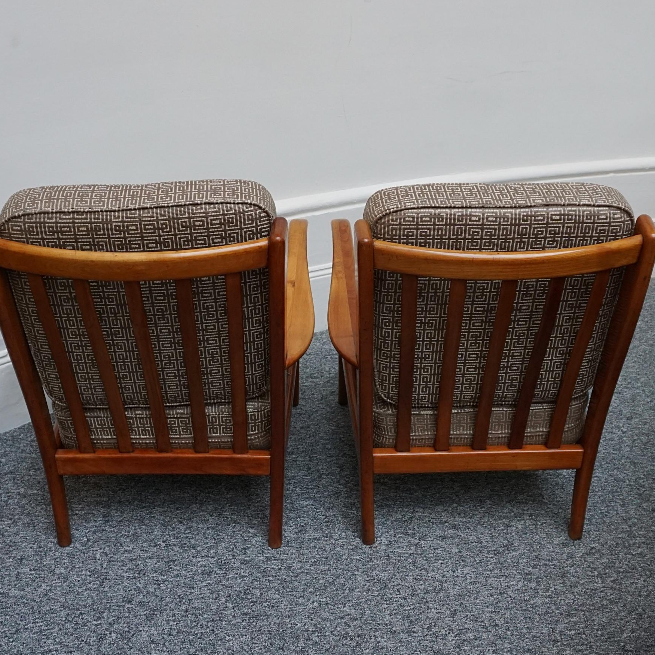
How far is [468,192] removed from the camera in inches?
43.7

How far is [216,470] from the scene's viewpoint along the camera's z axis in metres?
1.39

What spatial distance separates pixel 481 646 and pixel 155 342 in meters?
0.81

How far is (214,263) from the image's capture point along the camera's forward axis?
1079mm

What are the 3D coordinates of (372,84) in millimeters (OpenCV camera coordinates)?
(129, -708, 2015)

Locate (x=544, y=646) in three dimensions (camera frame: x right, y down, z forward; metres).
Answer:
(0.39, 0.58, 1.24)

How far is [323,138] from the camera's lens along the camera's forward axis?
2043 millimetres

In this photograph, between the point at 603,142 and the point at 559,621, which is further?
the point at 603,142

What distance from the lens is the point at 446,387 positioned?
1.27 metres

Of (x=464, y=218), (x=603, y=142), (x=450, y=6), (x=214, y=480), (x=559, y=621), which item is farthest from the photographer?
(x=603, y=142)

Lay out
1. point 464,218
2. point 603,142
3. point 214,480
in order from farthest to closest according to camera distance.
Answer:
point 603,142 → point 214,480 → point 464,218

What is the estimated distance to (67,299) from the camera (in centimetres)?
115

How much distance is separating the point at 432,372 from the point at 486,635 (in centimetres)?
50

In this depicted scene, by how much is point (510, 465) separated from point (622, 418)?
596mm

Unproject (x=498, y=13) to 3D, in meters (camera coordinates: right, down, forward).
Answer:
(0.50, -0.92, 2.04)

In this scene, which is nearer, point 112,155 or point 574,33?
point 112,155

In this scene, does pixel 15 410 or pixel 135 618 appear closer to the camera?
pixel 135 618

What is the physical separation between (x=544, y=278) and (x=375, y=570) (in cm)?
69

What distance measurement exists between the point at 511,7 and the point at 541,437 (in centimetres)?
134

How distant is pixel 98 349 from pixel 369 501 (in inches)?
24.5

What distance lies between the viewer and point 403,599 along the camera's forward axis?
1.33 meters

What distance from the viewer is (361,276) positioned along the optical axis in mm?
1117

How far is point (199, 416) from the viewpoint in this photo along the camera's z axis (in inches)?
51.4
